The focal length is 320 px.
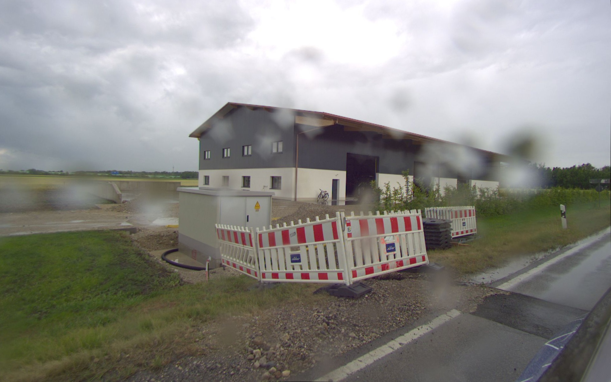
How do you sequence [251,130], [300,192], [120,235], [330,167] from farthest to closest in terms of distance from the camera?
[251,130] → [330,167] → [300,192] → [120,235]

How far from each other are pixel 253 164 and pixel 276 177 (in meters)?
3.01

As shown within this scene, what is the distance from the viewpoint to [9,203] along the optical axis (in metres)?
20.1

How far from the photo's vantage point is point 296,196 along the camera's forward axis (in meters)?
29.7

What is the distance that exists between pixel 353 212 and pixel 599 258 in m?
14.3

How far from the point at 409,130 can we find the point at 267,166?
49.5 feet

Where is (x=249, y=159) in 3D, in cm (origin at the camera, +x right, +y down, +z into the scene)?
(-586, -295, 3548)

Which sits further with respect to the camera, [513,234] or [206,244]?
[513,234]

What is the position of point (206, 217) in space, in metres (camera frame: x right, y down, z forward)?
(-2.88, 0.88, 9.61)

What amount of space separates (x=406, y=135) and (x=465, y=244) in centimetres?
2819

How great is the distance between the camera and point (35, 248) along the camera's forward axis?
27.4 ft

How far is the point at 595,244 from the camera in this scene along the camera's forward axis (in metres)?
8.52

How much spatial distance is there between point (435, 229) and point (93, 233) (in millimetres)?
11168

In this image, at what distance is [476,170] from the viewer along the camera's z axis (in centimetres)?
5688

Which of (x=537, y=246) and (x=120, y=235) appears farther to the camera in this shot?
(x=120, y=235)

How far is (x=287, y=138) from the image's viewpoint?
98.7ft

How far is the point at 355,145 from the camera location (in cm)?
3518

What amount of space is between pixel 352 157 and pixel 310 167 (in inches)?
1534

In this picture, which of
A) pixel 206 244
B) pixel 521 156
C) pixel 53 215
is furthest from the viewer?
pixel 521 156

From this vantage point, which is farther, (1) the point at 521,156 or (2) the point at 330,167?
(1) the point at 521,156

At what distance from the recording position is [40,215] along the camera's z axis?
1516 cm

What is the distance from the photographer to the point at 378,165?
126 ft

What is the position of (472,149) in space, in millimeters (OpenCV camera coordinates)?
(26983, -5736, 49877)
